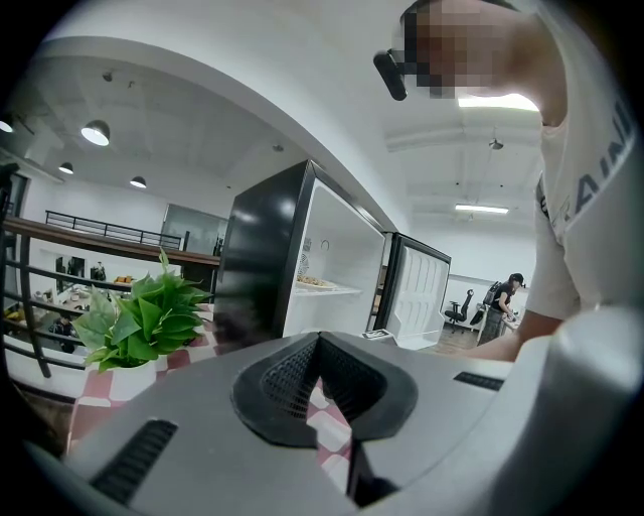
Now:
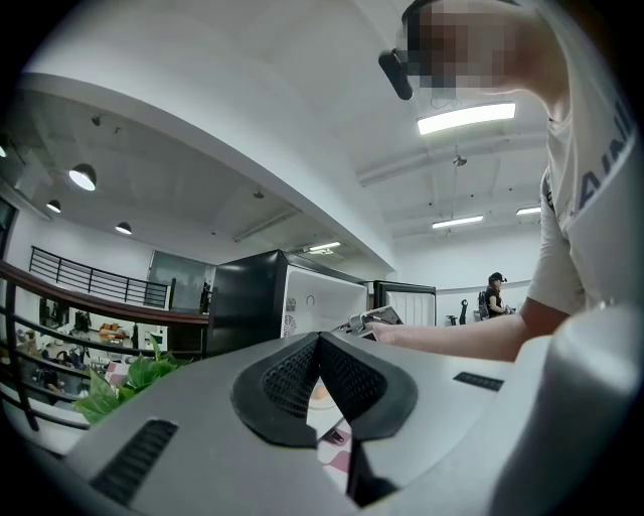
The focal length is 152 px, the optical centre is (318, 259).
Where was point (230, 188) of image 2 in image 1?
[249, 141]
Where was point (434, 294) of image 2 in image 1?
[448, 264]
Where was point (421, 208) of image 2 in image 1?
[447, 186]
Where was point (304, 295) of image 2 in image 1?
[319, 239]
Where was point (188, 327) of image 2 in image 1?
[200, 267]
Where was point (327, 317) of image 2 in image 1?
[341, 265]
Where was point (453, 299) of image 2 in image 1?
[462, 286]
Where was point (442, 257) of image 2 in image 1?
[458, 242]
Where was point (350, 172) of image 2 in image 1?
[378, 134]
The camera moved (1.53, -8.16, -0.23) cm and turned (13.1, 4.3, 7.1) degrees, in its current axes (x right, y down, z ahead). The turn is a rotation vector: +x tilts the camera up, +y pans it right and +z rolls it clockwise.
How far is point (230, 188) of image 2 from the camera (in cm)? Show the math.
Match in image 1: (249, 141)
Lens distortion: too large to triangulate
Depth: about 260.3 cm
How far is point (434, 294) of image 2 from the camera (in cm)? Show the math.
Match in image 1: (448, 264)
Lens distortion: too large to triangulate
Depth: about 62.3 cm
